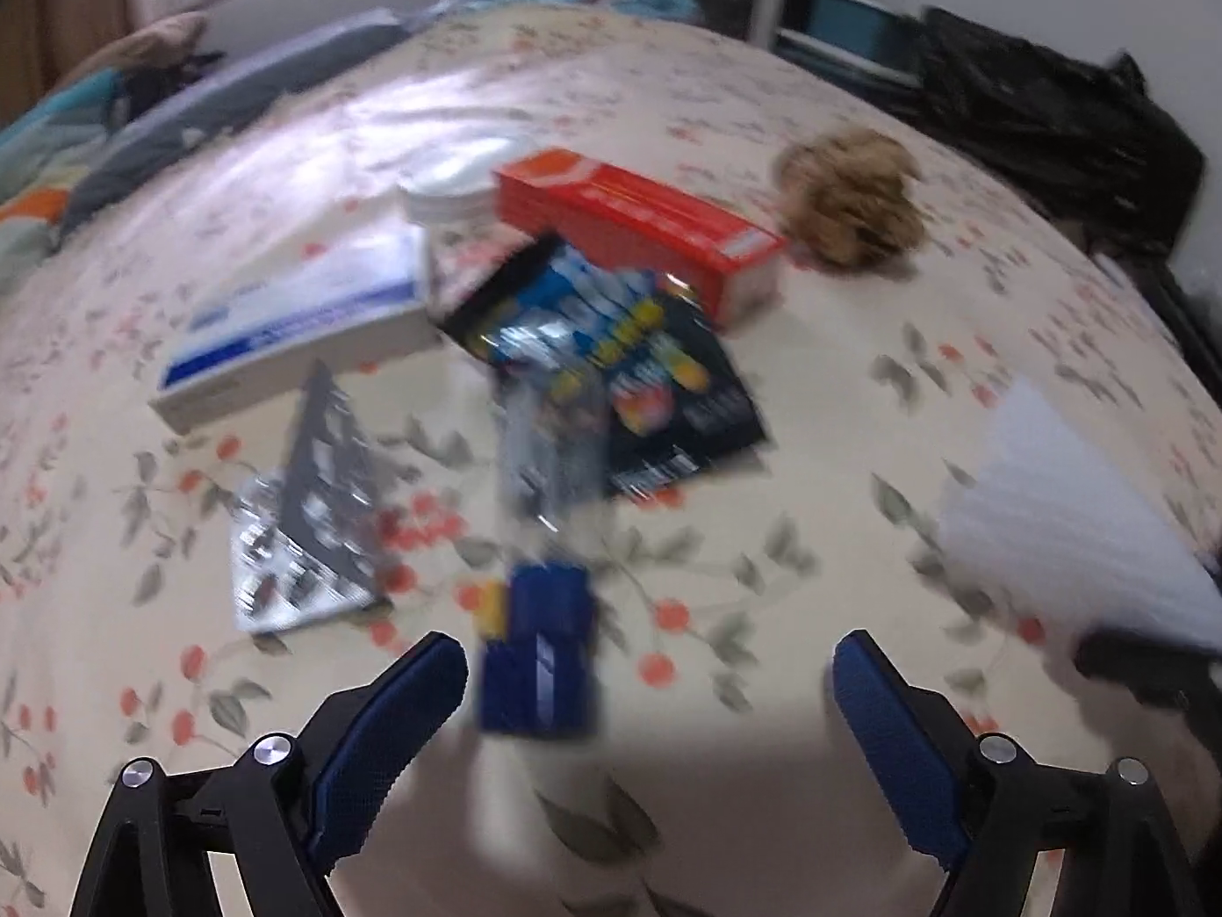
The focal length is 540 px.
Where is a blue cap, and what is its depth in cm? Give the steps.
Pixel: (540, 621)
Opposite edges: (482, 651), (593, 652)
Span in pixels = √((593 - 482)² + (652 - 651)²) = 111 px
Actual span ≈ 2.6 cm
Depth = focal length · actual span / span in pixels = 540 · 2.6 / 111 = 12.6 cm
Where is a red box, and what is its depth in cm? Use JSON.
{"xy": [641, 226], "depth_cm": 18.8}
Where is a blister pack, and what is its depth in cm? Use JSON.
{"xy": [307, 507], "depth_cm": 11.2}
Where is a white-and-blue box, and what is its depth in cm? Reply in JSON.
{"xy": [290, 322], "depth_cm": 17.3}
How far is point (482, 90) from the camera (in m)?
0.402
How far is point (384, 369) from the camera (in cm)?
18.6
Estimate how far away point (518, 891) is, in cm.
9.8
